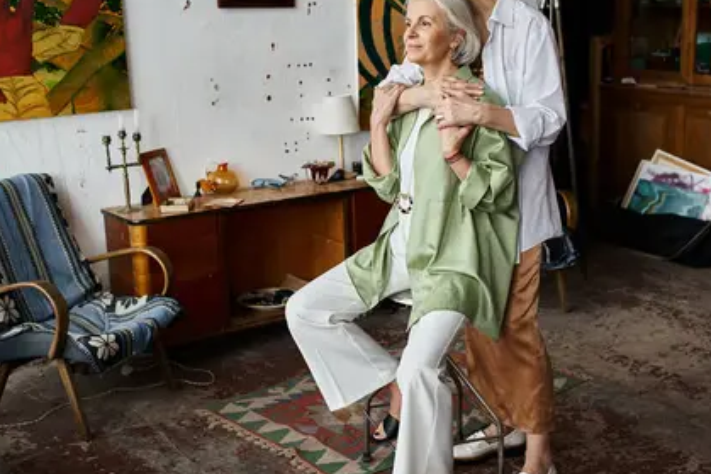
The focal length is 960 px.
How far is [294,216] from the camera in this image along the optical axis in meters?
5.15

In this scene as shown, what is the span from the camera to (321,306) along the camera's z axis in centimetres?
306

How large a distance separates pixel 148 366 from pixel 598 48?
398cm

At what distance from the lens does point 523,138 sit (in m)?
2.70

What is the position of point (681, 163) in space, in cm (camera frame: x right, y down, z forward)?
(213, -48, 617)

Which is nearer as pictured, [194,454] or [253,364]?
[194,454]

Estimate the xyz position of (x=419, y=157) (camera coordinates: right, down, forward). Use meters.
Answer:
(0.20, -0.24, 2.91)

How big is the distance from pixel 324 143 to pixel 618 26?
270 cm

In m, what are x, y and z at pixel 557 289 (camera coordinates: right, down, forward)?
(1.14, 0.30, 5.38)

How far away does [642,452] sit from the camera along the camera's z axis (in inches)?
135

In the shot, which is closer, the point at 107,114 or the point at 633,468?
the point at 633,468

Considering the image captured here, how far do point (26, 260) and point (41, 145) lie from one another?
0.57 m

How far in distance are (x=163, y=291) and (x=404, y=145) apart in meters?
1.63

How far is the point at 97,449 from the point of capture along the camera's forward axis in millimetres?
3615

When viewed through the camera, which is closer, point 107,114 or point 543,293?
point 107,114

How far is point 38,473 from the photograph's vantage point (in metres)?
3.44

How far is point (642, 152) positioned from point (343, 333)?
4152 millimetres

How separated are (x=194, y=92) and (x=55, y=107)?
2.24 ft

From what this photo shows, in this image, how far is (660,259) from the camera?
5988 mm

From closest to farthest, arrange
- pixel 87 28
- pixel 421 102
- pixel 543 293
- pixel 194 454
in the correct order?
pixel 421 102
pixel 194 454
pixel 87 28
pixel 543 293

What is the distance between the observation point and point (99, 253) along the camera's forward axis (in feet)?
14.8

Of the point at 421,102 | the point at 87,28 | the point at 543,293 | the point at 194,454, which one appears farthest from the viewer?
the point at 543,293

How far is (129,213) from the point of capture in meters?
4.37
